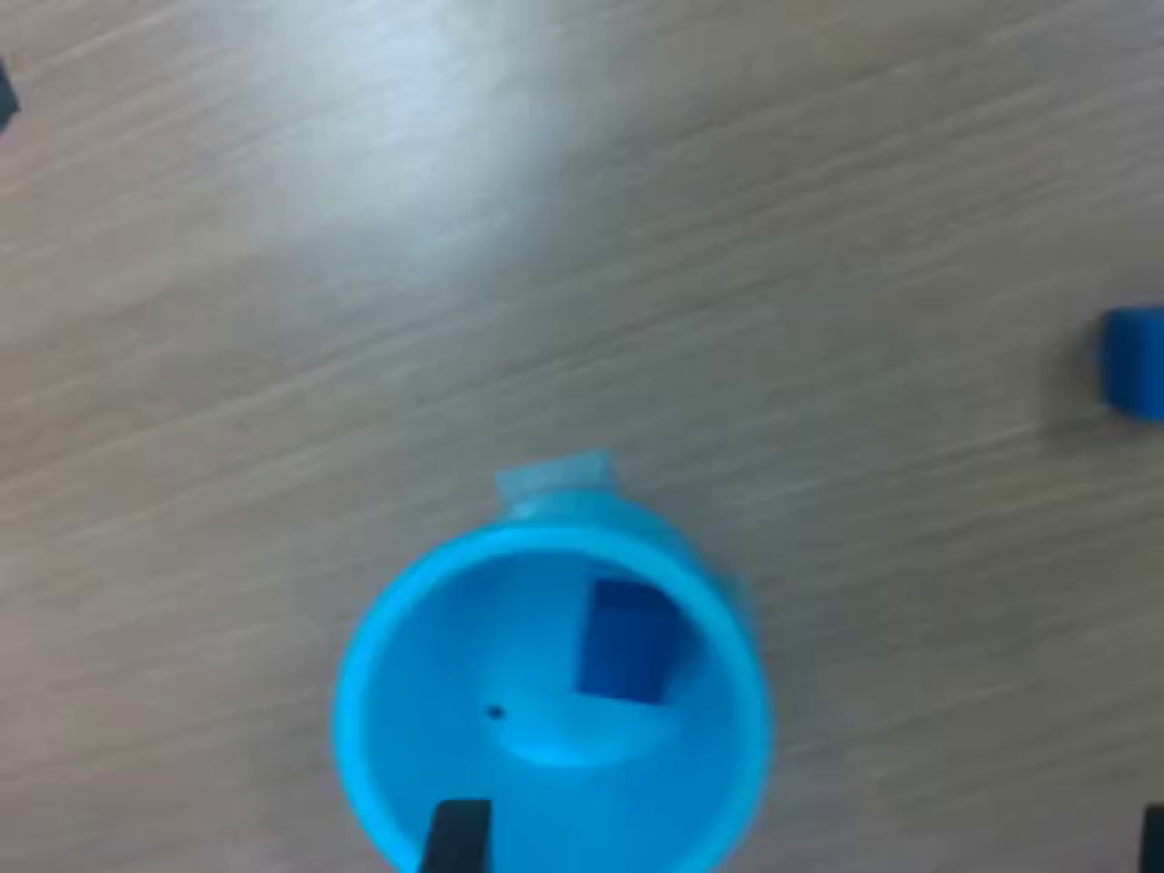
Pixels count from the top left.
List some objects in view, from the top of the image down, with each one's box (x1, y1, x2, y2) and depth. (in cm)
- blue cube: [1100, 307, 1164, 422], 28.1 cm
- blue cup: [333, 455, 775, 873], 32.5 cm
- blue cube: [577, 578, 686, 706], 29.1 cm

